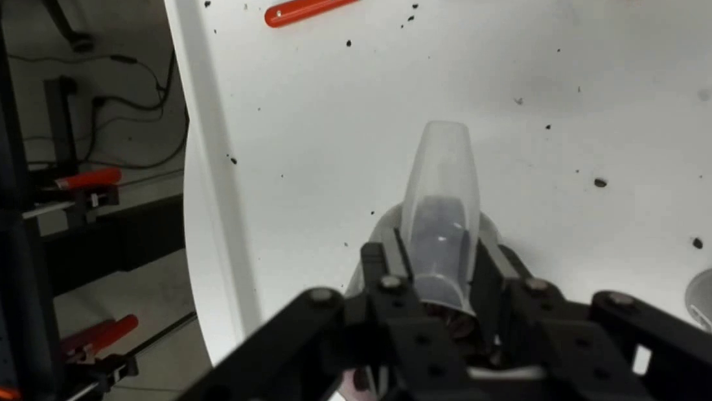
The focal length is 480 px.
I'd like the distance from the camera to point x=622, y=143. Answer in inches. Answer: Close to 13.3 inches.
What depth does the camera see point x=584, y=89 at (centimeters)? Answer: It's roughly 34.0 centimeters from the lens.
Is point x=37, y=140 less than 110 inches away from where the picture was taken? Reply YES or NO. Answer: YES.
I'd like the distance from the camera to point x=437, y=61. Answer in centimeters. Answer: Its depth is about 37.1 centimeters.
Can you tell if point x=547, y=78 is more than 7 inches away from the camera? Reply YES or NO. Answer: YES.
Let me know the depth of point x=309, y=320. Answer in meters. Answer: Close to 0.111 meters.
